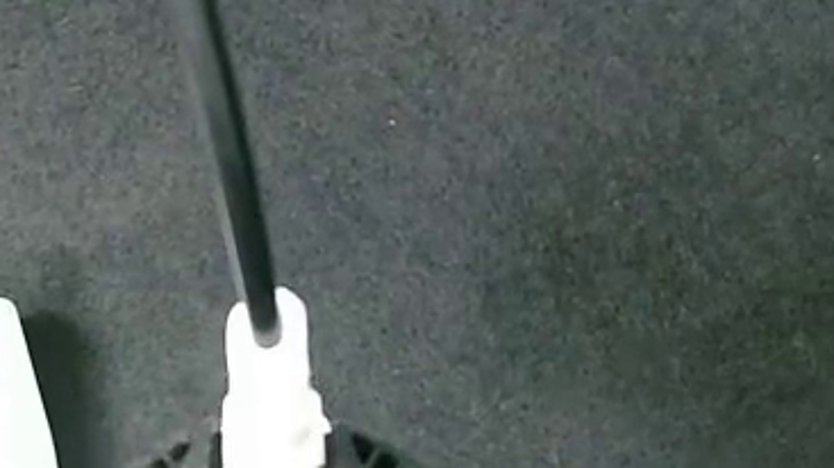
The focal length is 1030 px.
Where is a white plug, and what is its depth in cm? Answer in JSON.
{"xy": [273, 394], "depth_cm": 12.3}
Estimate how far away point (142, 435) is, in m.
0.203
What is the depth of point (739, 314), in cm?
17.2
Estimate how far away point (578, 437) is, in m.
0.177
